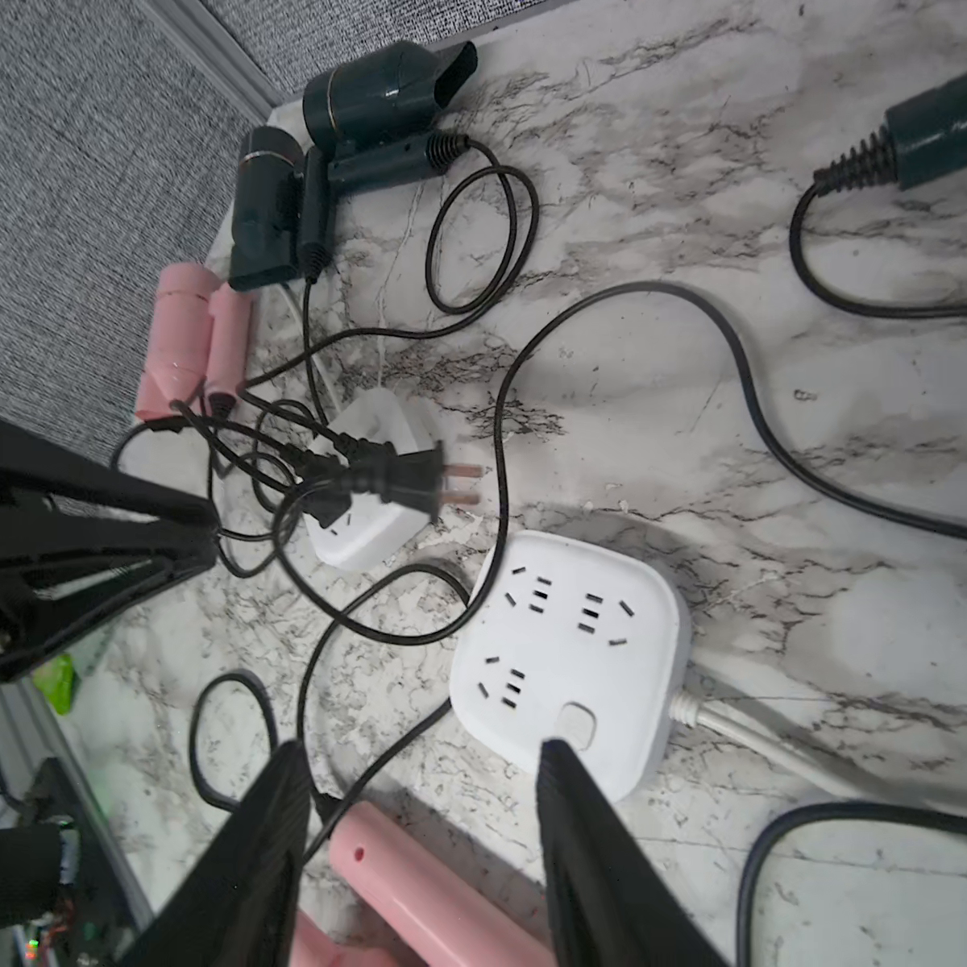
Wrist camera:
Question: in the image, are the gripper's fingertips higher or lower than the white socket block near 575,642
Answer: Lower

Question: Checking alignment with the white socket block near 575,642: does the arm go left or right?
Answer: Right

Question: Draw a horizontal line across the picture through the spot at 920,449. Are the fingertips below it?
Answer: Yes

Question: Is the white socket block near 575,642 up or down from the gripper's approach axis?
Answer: Down

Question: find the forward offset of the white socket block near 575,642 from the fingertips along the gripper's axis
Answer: 12.3 centimetres

